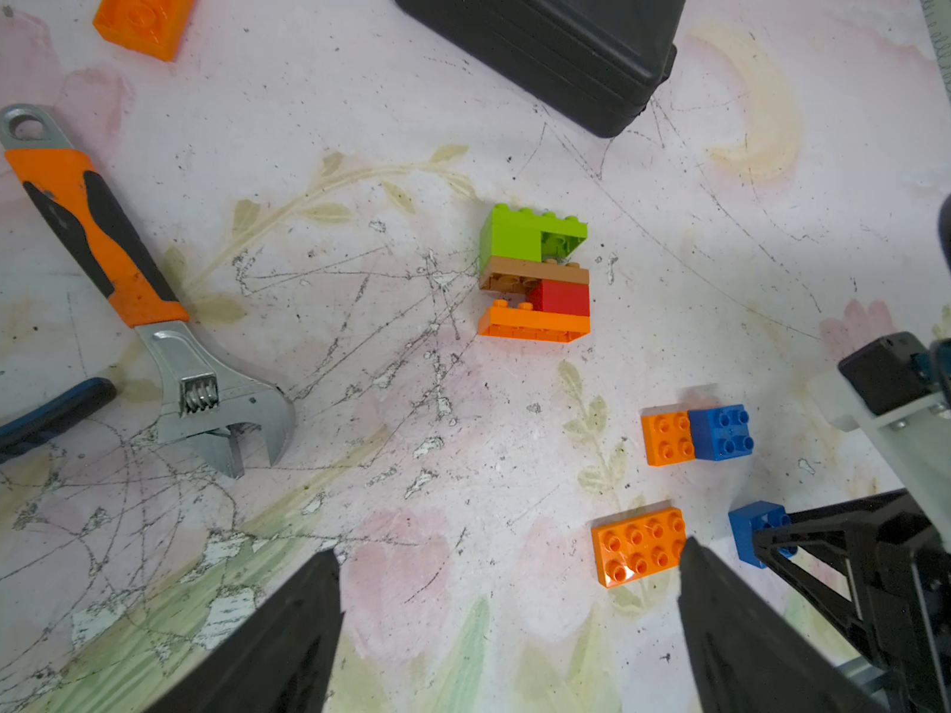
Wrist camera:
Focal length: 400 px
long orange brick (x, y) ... (x=638, y=547)
